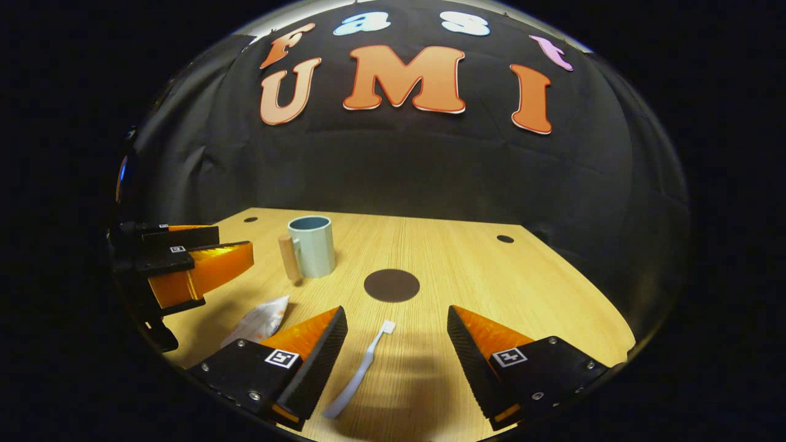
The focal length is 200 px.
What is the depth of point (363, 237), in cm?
45.4
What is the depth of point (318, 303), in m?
0.24
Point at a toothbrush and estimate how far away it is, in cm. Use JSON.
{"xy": [360, 372], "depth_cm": 13.9}
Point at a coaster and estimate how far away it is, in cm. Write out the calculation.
Pixel: (392, 286)
Opposite edges: (363, 285), (419, 285)
Size in pixels = 419 - 363 = 56 px
Real size ≈ 8.5 cm
Distance = focal length * real size / size in pixels = 200 * 8.5 / 56 = 30.4 cm
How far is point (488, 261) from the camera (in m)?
0.36
